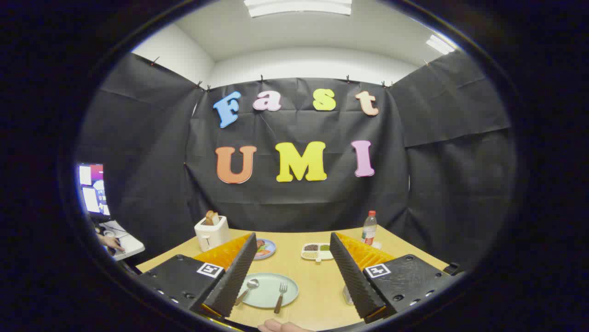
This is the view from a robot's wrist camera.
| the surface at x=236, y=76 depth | 41 inches |
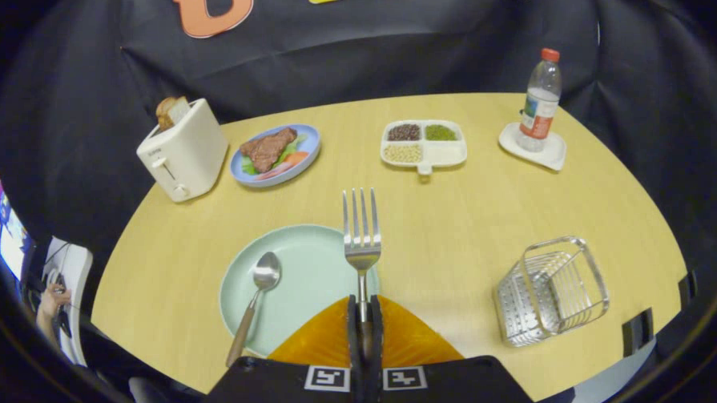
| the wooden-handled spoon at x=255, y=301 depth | 11 inches |
